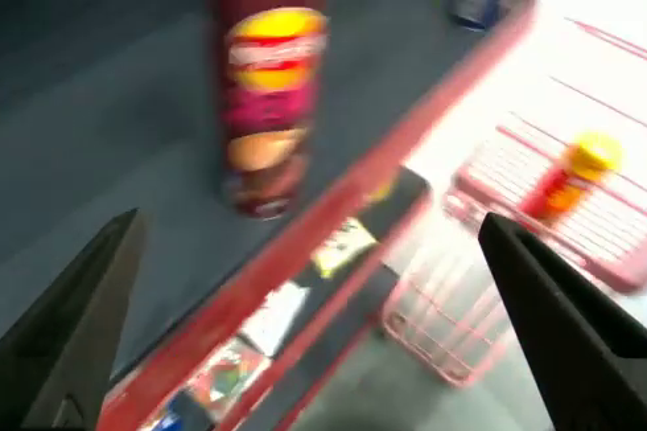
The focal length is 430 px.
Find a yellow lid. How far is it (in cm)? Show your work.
Position in the image: (596, 152)
Edge pixels: (584, 177), (605, 135)
Span in the image = √((605 - 584)² + (177 - 135)²) = 47 px
Actual span ≈ 6.2 cm
Distance from the camera = focal length · actual span / span in the image = 430 · 6.2 / 47 = 56.7 cm
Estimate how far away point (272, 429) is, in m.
1.017
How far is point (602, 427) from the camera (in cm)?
8.0
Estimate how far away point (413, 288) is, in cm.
128.6
